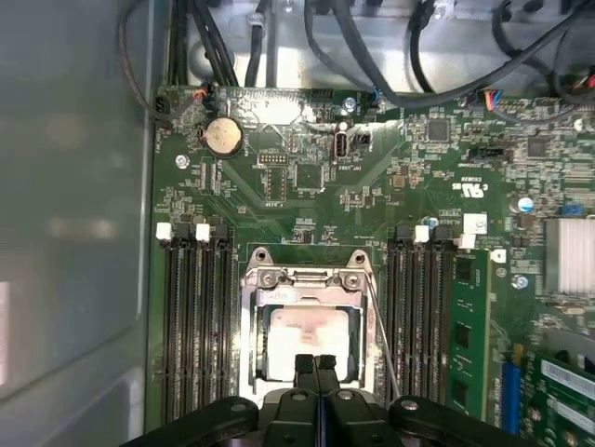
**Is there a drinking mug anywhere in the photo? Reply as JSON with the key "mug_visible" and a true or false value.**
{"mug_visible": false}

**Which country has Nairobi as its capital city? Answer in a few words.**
Kenya

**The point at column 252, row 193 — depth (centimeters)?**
20.9

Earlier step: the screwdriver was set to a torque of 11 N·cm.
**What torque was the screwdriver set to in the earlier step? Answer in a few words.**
11 N·cm

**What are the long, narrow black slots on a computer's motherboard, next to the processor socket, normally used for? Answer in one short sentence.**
They hold the computer's memory modules.

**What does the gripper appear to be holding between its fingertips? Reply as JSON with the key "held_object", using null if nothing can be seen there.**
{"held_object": null}

